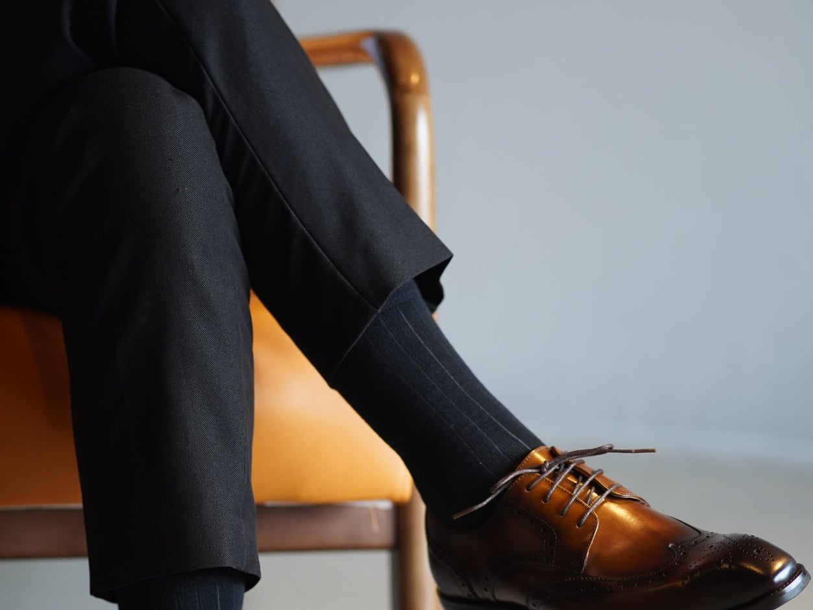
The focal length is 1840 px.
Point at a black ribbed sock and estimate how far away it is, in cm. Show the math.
Position in the image: (431, 405)
Endpoints: (375, 318), (485, 518)
Apparent span = √((485 − 375)² + (518 − 318)²) = 228 px
True span ≈ 16.6 cm
Depth = focal length × true span / apparent span = 1840 × 16.6 / 228 = 134.0 cm
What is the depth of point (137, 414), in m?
1.273
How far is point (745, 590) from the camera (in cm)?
122.3
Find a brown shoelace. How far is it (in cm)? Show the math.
Position in the image: (562, 475)
Endpoints: (452, 516), (656, 450)
Apparent span = √((656 − 452)² + (516 − 450)²) = 214 px
True span ≈ 15.3 cm
Depth = focal length × true span / apparent span = 1840 × 15.3 / 214 = 131.6 cm
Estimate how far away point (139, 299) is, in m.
1.280
